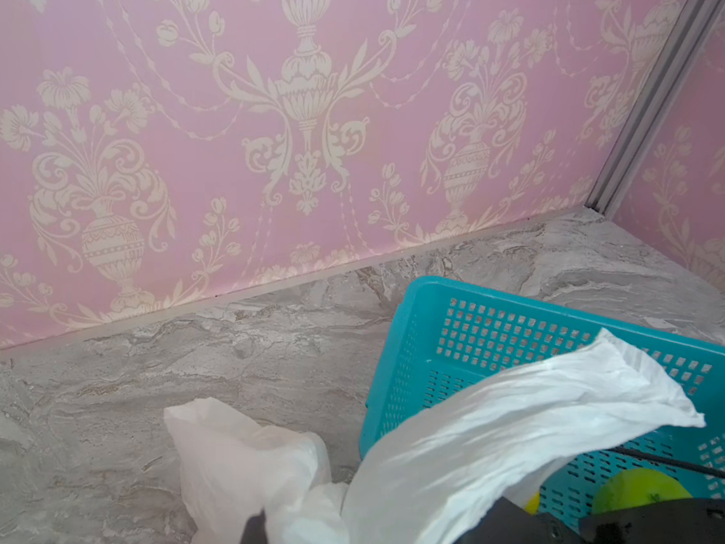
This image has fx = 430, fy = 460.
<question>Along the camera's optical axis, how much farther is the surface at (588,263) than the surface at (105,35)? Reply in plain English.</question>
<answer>Measured from the camera, the surface at (588,263) sits behind the surface at (105,35) by 394 millimeters.</answer>
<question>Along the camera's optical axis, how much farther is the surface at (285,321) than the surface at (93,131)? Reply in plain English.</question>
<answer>Measured from the camera, the surface at (285,321) sits behind the surface at (93,131) by 175 millimeters.</answer>
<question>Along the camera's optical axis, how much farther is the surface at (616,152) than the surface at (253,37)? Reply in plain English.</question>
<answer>Measured from the camera, the surface at (616,152) sits behind the surface at (253,37) by 424 millimeters.</answer>
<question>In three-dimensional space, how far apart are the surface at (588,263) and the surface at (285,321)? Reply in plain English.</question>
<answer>The straight-line distance between the surface at (588,263) and the surface at (285,321) is 517 millimeters.</answer>
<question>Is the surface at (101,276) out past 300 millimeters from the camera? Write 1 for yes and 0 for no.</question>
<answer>1</answer>
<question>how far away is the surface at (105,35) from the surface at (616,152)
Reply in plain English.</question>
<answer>In the real scene, the surface at (616,152) and the surface at (105,35) are separated by 880 millimeters, point to point.</answer>
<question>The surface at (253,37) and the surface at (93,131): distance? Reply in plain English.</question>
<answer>Measured in 3D, the distance from the surface at (253,37) to the surface at (93,131) is 215 millimeters.</answer>
